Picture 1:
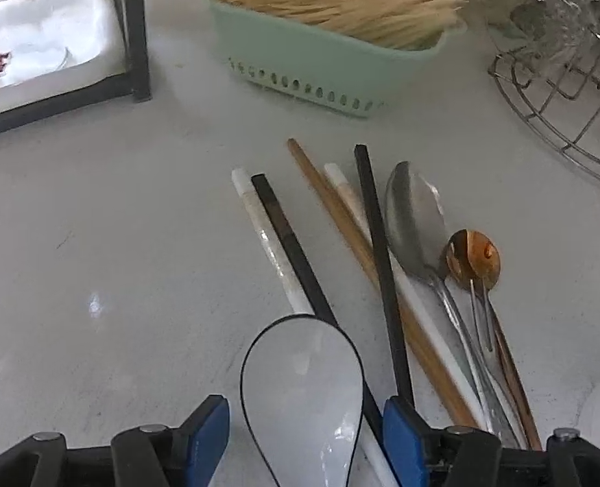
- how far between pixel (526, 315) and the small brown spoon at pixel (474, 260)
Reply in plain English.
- I get 38 millimetres.
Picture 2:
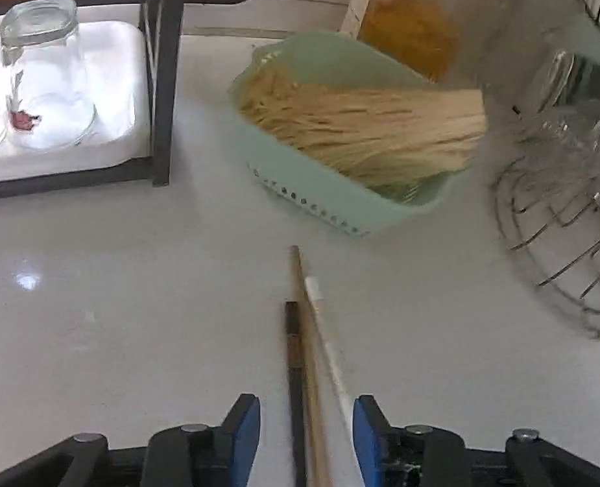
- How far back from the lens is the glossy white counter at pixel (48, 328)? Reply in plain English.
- I'd estimate 223 millimetres.
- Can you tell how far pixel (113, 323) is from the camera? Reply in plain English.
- Depth: 235 millimetres.
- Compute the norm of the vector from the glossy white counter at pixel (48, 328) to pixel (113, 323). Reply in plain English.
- Approximately 35 millimetres.
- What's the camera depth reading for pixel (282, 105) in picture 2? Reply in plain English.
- The camera is 277 millimetres from pixel (282, 105) in picture 2.
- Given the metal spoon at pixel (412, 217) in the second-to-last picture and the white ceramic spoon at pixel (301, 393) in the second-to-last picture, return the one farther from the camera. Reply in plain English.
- It would be the metal spoon.
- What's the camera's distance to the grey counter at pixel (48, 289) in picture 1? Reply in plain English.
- The depth is 188 millimetres.
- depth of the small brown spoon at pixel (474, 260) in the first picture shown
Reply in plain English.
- 214 millimetres, roughly.
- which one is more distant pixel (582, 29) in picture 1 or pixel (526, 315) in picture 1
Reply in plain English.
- Farther: pixel (582, 29) in picture 1
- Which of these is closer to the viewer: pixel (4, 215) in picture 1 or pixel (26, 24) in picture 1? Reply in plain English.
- I'd say pixel (4, 215) in picture 1.
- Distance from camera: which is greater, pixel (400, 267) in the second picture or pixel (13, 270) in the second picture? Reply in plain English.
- My answer is pixel (400, 267) in the second picture.
